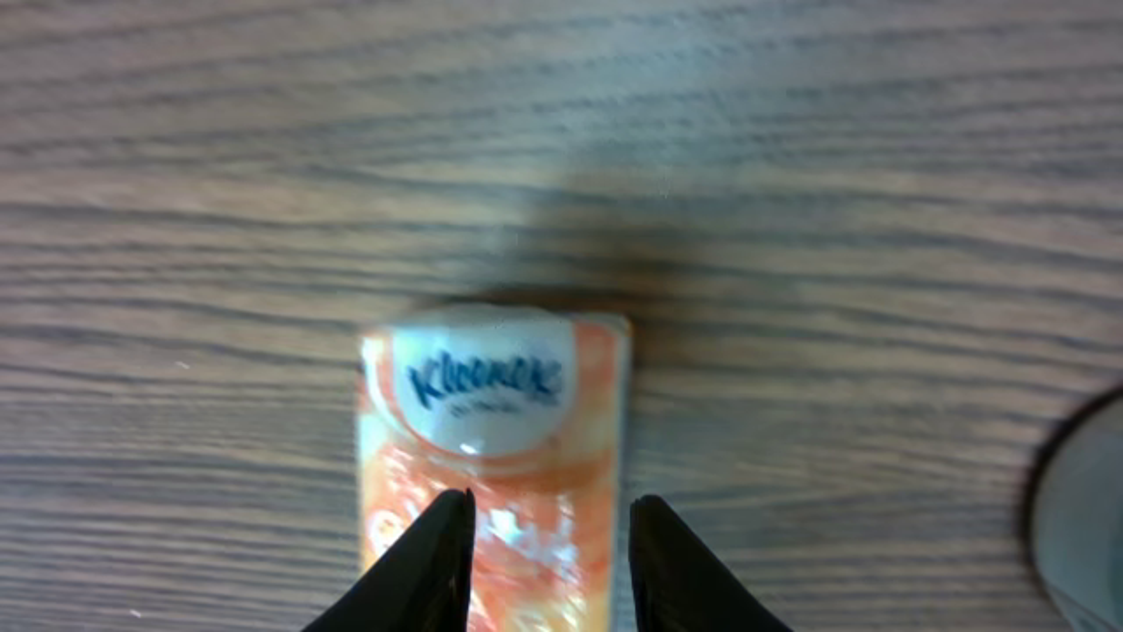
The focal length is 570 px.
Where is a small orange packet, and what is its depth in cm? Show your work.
Location: (493, 388)
Edges: (359, 459), (618, 477)
Size in pixels = sqrt((618 - 359)**2 + (477 - 459)**2) = 260 px
Actual size ~ 5.1 cm
Distance from the camera = focal length * actual size / size in pixels = 570 * 5.1 / 260 = 11.2 cm
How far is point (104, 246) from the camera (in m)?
0.136
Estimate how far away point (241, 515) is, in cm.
14.5
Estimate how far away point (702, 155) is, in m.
0.122
